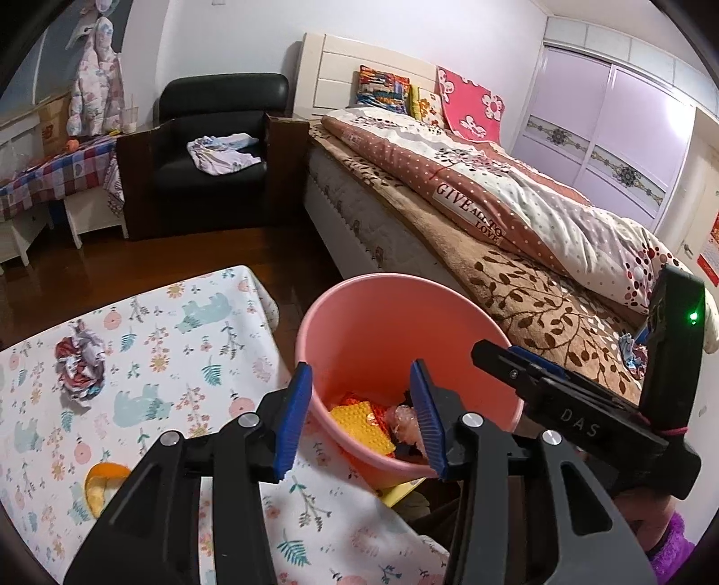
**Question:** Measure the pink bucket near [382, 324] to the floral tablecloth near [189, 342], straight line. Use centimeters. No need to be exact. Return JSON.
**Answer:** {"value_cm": 22}

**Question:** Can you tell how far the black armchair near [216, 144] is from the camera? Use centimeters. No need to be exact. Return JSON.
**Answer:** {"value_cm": 104}

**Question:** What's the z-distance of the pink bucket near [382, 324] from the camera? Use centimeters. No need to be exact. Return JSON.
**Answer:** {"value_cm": 34}

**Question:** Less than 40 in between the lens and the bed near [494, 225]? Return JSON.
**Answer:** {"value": true}

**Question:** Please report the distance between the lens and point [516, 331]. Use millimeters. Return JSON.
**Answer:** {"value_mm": 365}

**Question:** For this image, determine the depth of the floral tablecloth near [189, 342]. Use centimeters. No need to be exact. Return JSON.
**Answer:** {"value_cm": 23}

